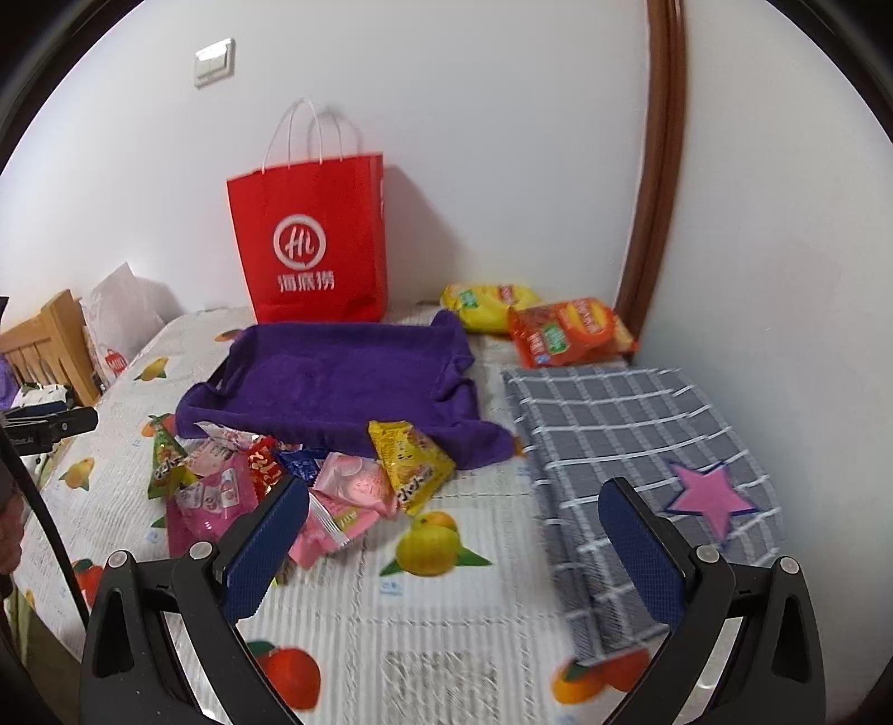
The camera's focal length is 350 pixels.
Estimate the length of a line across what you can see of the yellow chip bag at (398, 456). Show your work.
Physical size: about 8.7 cm
Edges: (368, 426), (435, 492)
Apparent size = sqrt((435 - 368)^2 + (492 - 426)^2) = 94 px
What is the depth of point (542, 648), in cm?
18.9
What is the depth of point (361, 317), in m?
0.531
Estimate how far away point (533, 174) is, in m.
0.500
